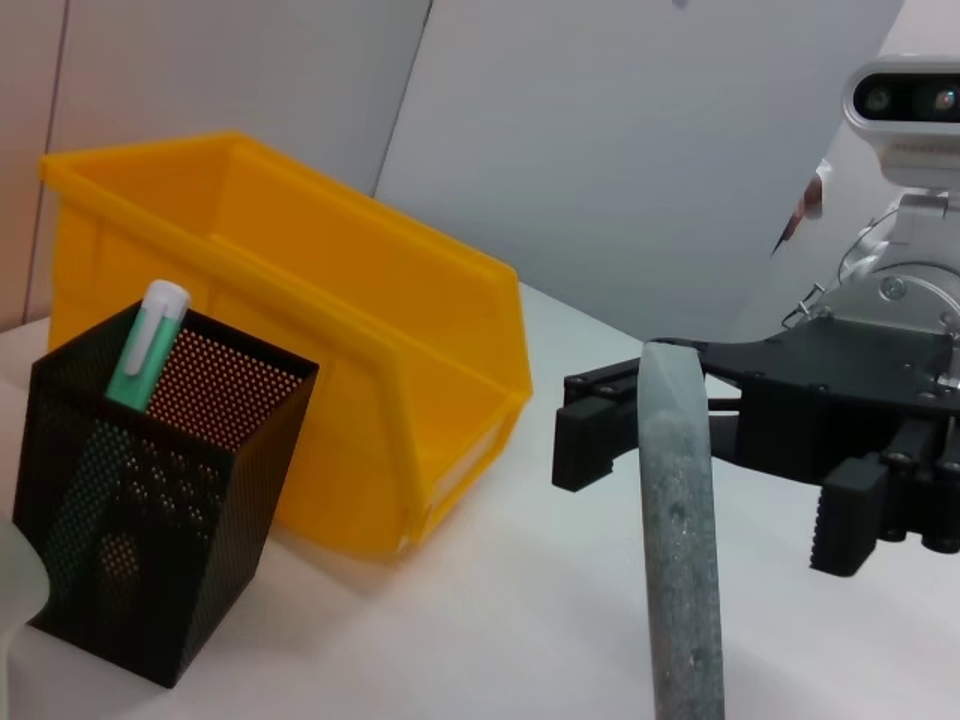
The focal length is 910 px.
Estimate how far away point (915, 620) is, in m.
0.545
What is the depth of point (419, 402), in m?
0.505
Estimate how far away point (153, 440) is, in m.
0.289
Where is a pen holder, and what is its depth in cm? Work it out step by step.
Pixel: (144, 510)
Opposite edges: (87, 650), (193, 312)
Apparent size = sqrt((193 - 87)^2 + (650 - 312)^2) = 354 px
Real size ≈ 12.8 cm
Depth = focal length * real size / apparent size = 910 * 12.8 / 354 = 32.9 cm
